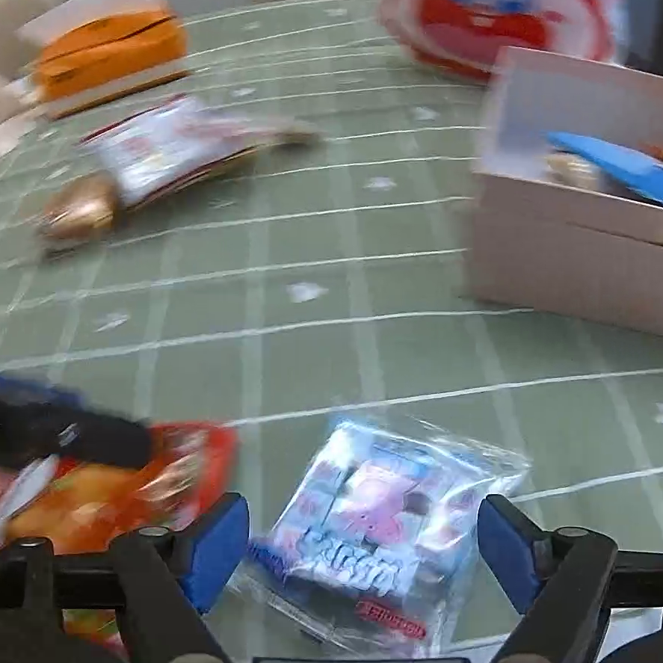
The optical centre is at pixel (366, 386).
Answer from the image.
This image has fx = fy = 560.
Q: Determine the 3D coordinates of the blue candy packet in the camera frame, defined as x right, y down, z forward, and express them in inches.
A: (0.3, 1.9, 6.7)
